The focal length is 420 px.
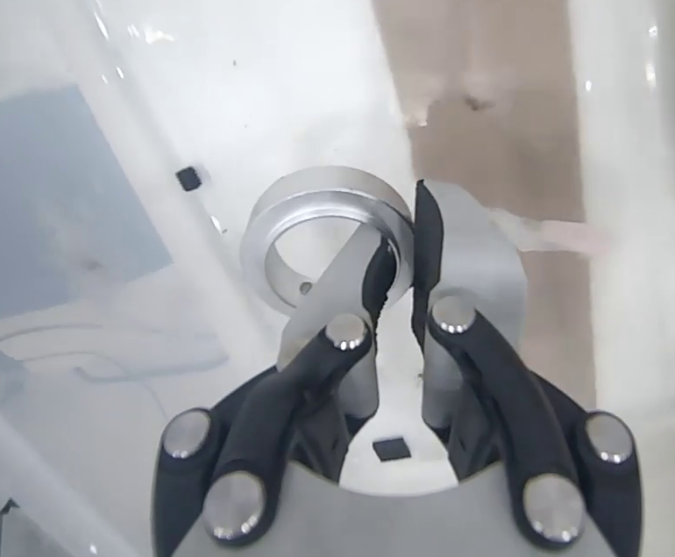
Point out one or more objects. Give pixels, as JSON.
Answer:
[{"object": "silver metal ring", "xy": [280, 224]}]

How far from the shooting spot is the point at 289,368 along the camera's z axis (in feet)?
0.276

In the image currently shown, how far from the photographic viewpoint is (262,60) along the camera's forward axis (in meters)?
0.133

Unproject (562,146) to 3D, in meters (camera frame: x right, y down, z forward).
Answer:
(0.074, -0.043, 0.126)

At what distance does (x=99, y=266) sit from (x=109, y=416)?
0.333ft

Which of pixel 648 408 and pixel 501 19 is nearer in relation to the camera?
pixel 501 19

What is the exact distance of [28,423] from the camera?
0.915 ft

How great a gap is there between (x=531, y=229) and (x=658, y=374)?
0.306ft

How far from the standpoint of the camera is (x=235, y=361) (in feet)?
0.690

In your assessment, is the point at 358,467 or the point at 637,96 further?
the point at 358,467

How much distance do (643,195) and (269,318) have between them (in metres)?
0.154

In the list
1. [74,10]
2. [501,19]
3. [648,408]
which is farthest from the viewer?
[648,408]

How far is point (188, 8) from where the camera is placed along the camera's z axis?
12.9cm

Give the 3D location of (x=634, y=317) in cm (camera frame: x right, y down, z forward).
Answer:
(11.8, 1.7, 15.4)

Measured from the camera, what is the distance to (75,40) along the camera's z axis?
0.466ft

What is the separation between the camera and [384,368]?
0.632ft

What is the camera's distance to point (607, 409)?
0.182 metres

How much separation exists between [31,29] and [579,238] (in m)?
0.206
